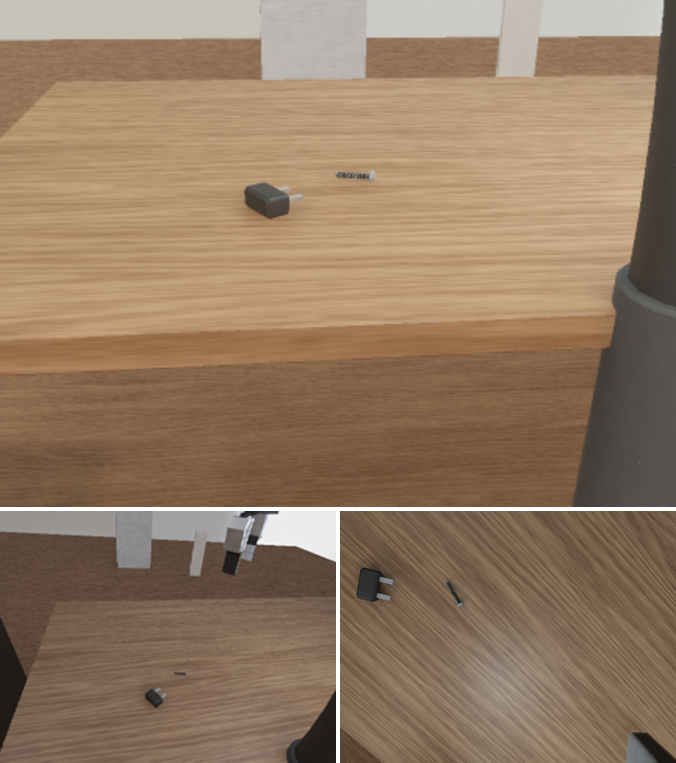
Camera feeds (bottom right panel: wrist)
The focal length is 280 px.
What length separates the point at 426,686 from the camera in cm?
40.7

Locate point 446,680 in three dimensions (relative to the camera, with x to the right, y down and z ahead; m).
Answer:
(-0.090, 0.063, 0.406)

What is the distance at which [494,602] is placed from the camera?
388 mm

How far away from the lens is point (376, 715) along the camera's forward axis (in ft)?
1.36

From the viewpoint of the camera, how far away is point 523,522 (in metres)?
0.37

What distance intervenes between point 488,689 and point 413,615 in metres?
0.15

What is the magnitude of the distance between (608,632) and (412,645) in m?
0.28

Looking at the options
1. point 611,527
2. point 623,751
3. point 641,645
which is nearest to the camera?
point 611,527

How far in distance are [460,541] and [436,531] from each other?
0.04 meters

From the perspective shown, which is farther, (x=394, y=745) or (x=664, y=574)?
(x=394, y=745)

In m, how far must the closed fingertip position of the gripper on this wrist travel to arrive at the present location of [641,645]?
0.37

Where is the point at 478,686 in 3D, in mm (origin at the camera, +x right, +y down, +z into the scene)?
(-43, 73, 409)

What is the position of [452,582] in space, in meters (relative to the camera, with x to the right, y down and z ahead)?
(-0.076, -0.075, 0.382)

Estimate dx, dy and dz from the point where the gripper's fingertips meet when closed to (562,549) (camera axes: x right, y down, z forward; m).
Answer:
(0.085, -0.164, 0.276)

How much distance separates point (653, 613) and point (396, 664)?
0.38 m

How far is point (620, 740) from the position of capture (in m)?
0.43

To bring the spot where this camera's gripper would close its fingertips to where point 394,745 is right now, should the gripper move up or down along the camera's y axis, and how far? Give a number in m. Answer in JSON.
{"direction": "down", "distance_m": 0.120}

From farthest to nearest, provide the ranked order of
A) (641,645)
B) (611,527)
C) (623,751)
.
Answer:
1. (623,751)
2. (641,645)
3. (611,527)

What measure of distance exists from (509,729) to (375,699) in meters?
0.20

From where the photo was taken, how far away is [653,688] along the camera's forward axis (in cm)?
41.4

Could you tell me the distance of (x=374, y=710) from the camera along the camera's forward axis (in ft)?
1.35

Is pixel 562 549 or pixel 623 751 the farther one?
pixel 623 751

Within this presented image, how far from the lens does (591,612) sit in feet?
1.29

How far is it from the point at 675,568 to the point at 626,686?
0.18 metres

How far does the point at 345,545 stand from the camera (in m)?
0.37
